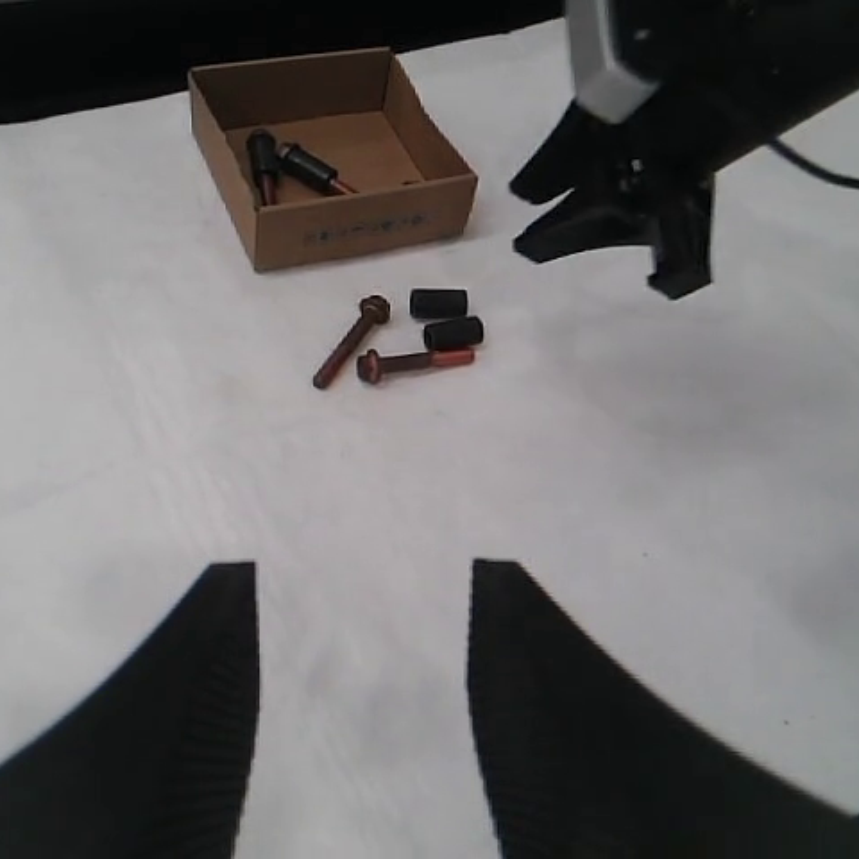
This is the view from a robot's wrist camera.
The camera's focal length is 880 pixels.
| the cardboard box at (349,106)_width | 15.3cm |
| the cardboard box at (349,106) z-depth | 63.6cm |
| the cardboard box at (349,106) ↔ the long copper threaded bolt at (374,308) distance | 19.8cm |
